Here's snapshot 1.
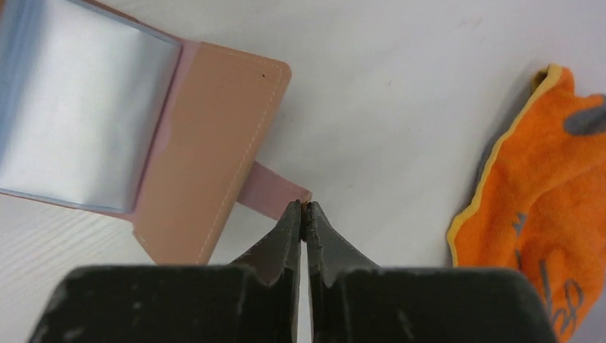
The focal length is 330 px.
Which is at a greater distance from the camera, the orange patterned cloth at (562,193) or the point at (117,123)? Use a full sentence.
Looking at the orange patterned cloth at (562,193) and the point at (117,123), the one further back is the orange patterned cloth at (562,193).

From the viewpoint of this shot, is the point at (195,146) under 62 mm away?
Nope

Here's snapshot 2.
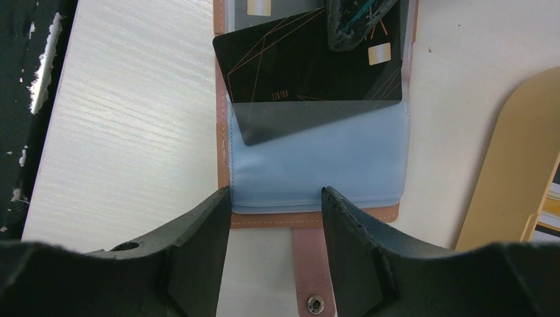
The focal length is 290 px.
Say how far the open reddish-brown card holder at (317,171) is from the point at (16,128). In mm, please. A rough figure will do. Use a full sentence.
The 3D distance between the open reddish-brown card holder at (317,171) and the point at (16,128) comes to 146 mm.

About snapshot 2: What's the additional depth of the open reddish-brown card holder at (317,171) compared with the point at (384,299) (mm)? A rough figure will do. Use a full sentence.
Relative to the camera, the open reddish-brown card holder at (317,171) is deeper than the point at (384,299) by 88 mm.

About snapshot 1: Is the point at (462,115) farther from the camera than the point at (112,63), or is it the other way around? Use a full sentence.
For the point at (462,115) versus the point at (112,63), the deeper object is the point at (462,115).

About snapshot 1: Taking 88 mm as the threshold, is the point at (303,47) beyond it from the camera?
Yep

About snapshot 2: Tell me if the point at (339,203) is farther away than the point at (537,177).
Nope

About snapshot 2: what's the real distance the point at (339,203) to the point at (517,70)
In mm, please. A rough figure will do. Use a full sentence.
The distance of the point at (339,203) from the point at (517,70) is about 145 mm.

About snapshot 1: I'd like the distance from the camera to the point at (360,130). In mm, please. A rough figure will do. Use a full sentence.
The distance from the camera to the point at (360,130) comes out to 223 mm.

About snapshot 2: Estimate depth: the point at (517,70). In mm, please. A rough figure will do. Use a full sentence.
The point at (517,70) lies at roughly 166 mm from the camera.

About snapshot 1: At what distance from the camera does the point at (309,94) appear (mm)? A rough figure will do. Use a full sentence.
The distance from the camera to the point at (309,94) is 207 mm.

